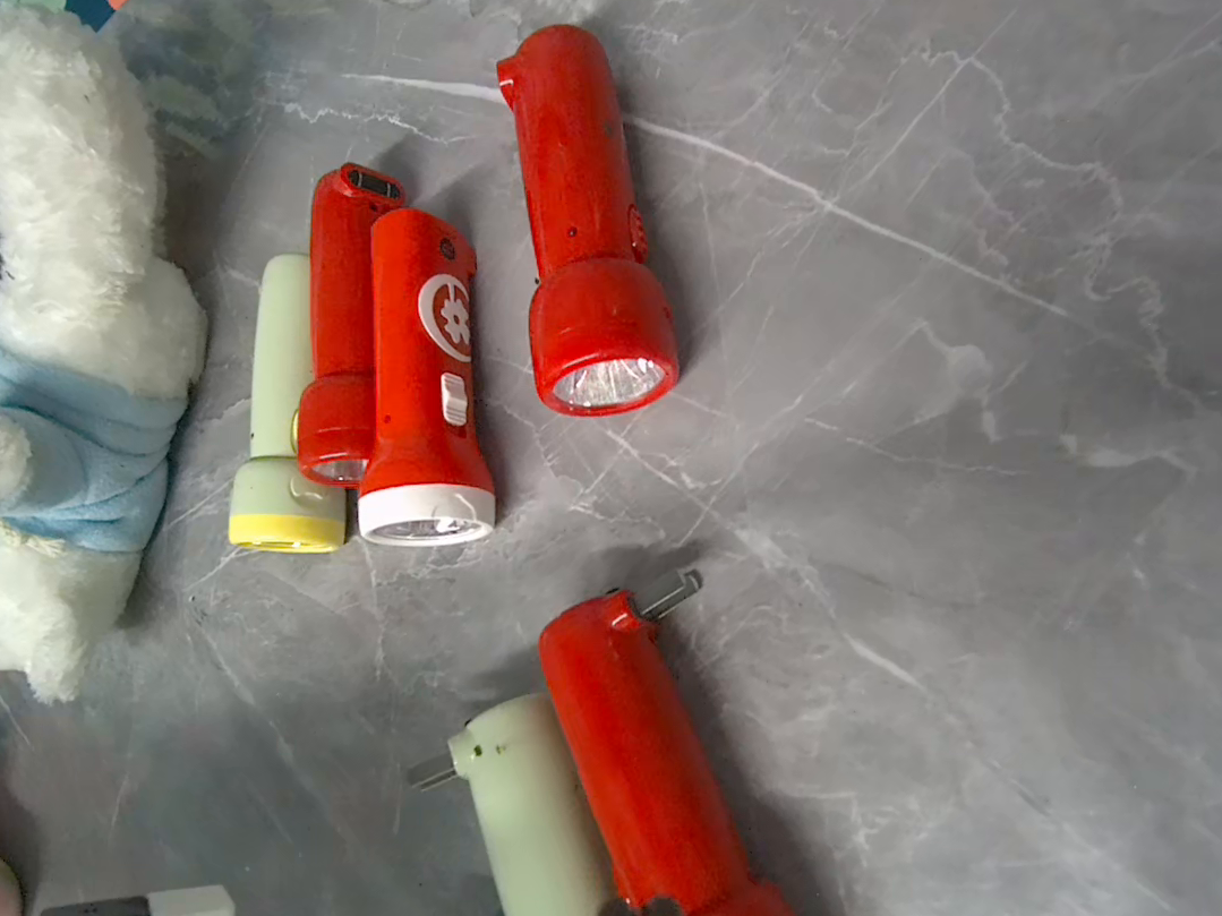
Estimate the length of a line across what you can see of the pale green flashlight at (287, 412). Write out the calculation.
Actual size ≈ 12.3 cm
Edges: (287, 255), (287, 551)
Apparent size = 551 − 255 = 296 px
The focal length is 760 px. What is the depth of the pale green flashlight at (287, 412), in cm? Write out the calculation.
Distance from the camera = focal length × actual size / apparent size = 760 × 12.3 / 296 = 31.6 cm
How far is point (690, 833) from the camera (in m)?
0.21
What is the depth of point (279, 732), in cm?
36.2
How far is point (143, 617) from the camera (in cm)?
44.4
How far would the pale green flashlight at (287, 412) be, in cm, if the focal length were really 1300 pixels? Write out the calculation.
Distance from the camera = focal length × actual size / apparent size = 1300 × 12.3 / 296 = 54.0 cm
